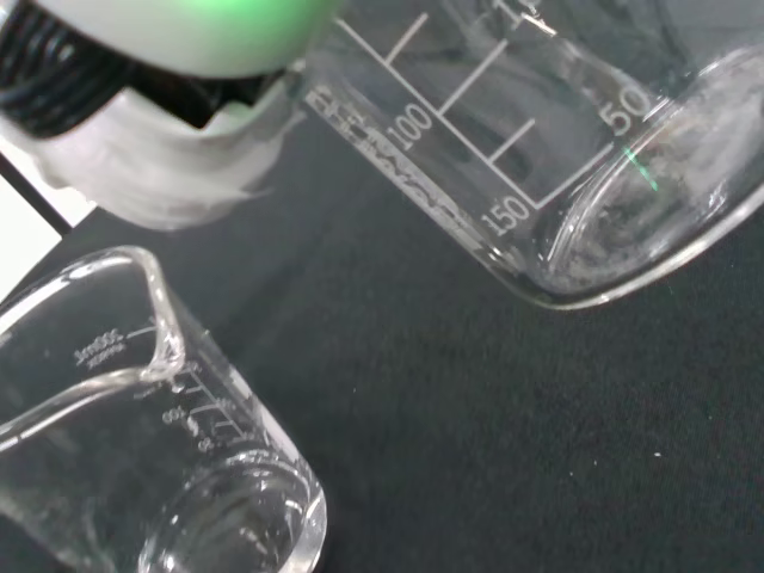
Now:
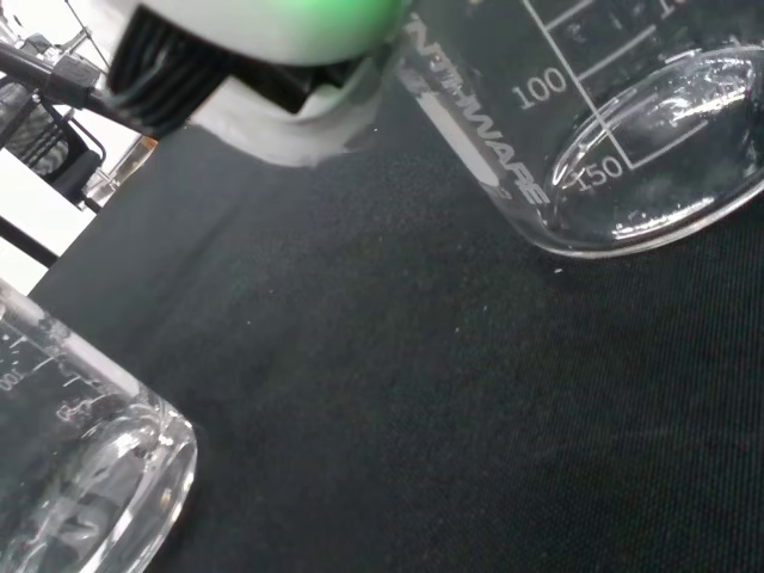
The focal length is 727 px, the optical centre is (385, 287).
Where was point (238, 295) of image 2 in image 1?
[334, 354]
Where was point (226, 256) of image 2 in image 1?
[310, 303]
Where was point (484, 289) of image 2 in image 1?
[595, 445]
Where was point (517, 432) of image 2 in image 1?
out of view
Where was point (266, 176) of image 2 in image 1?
[341, 226]
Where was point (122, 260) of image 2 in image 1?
[173, 256]
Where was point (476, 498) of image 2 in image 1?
out of view
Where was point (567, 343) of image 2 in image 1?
[673, 520]
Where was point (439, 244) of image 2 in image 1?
[548, 383]
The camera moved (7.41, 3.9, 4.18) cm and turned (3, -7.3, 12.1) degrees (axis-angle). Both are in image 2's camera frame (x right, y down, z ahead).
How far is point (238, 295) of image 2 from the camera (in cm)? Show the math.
Same point in image 1: (334, 354)
Lens distortion: small
Corrected for the turn = (334, 354) rotated by (-3, 7.3, -12.1) degrees = (445, 392)
Disparity in x = 445 − 238 = 207 px
Pixels from centre = 445 − 385 = 60 px
Depth = (focal length × move right − pixels from centre × move ahead) / disparity = (727 × 7.41 − 60 × 4.18) / 207 = (5387.07 − 250.8) / 207 = 5136.27 / 207 = 24.8 cm
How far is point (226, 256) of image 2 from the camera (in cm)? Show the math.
Same point in image 1: (310, 303)
Lens distortion: small
Corrected for the turn = (310, 303) rotated by (-3, 7.3, -12.1) degrees = (411, 346)
Disparity in x = 411 − 226 = 185 px
Pixels from centre = 411 − 385 = 26 px
Depth = (focal length × move right − pixels from centre × move ahead) / disparity = (727 × 7.41 − 26 × 4.18) / 185 = (5387.07 − 108.68) / 185 = 5278.39 / 185 = 28.5 cm
